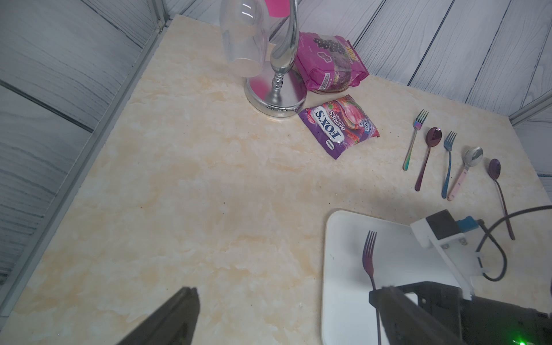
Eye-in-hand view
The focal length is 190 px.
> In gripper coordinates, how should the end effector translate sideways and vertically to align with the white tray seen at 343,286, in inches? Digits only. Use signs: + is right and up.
[4.1, -8.0]
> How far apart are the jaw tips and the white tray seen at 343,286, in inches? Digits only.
10.6
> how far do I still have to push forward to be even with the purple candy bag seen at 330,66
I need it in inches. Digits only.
16.5
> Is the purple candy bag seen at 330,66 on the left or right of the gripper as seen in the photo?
right
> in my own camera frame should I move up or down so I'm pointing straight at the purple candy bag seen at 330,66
up
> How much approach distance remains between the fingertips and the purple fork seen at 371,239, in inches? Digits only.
8.2
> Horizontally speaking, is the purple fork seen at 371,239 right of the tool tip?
yes
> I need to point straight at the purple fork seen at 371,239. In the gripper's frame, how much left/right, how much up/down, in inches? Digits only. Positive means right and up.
[6.6, -6.5]
